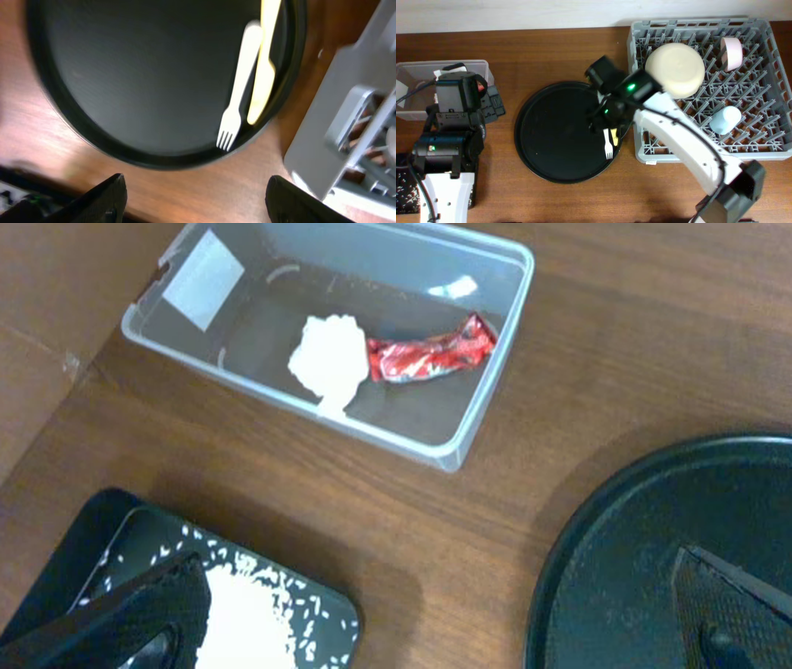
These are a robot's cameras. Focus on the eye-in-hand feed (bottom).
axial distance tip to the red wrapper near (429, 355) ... 33.4 centimeters.
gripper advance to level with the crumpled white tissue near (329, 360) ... 34.6 centimeters.
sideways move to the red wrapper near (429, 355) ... Left: 1.3 centimeters.
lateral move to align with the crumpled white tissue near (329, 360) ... Left: 10.6 centimeters.
